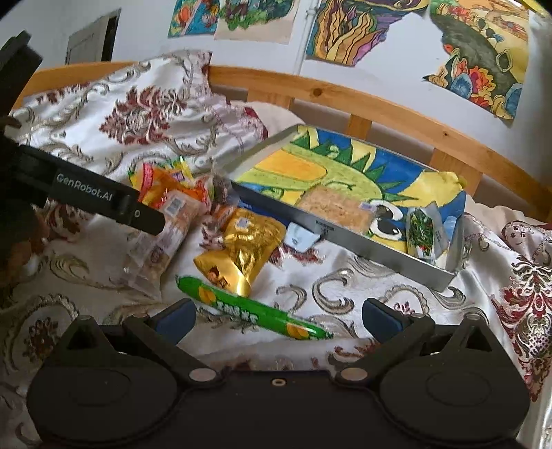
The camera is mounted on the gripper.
Question: distance camera the spot at pixel (452,320)
[A] 20.6cm
[B] 13.3cm
Answer: A

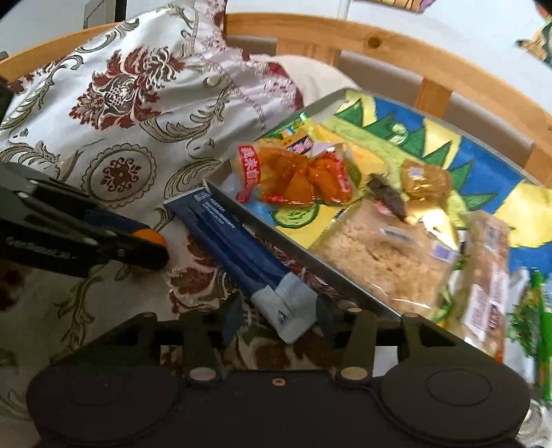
Question: distance camera the spot at pixel (439,188)
[A] 10.0cm
[B] 47.7cm
[C] 21.9cm
Answer: C

